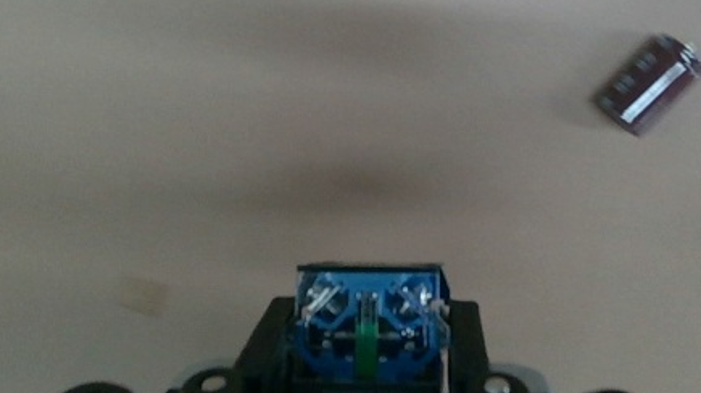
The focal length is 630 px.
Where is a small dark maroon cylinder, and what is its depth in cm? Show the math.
Pixel: (666, 65)
Edge pixels: (613, 120), (688, 45)
Size in pixels = sqrt((688 - 613)^2 + (120 - 45)^2) = 106 px
True size ≈ 5.5 cm
Distance = focal length * true size / size in pixels = 630 * 5.5 / 106 = 32.7 cm
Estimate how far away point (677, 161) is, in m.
0.364
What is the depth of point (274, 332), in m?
0.139
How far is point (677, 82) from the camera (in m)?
0.328
